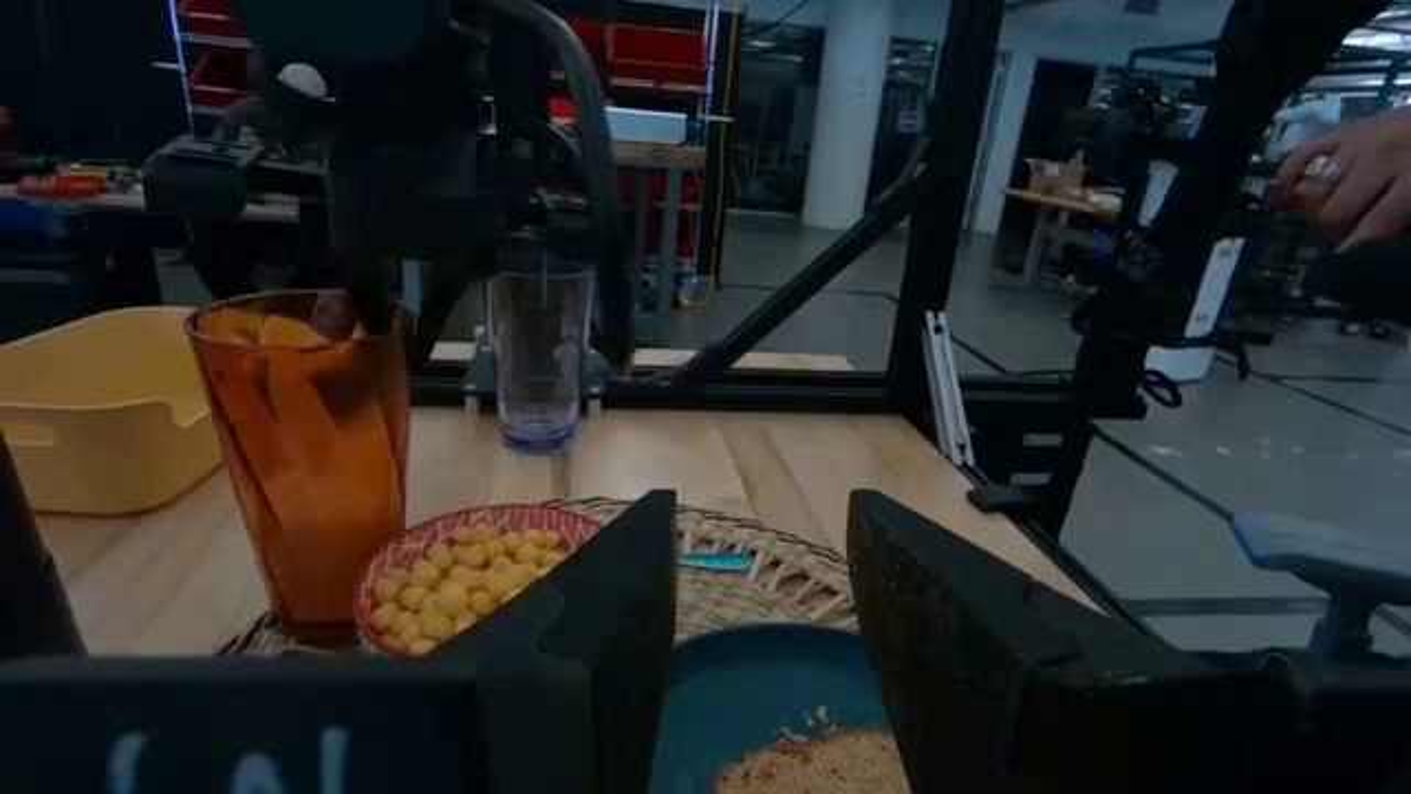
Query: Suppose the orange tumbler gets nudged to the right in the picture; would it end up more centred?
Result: yes
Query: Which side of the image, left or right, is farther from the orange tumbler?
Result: right
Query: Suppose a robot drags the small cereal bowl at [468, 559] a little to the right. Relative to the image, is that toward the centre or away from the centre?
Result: toward the centre
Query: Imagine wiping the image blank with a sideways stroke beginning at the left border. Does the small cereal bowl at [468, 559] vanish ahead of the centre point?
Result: yes
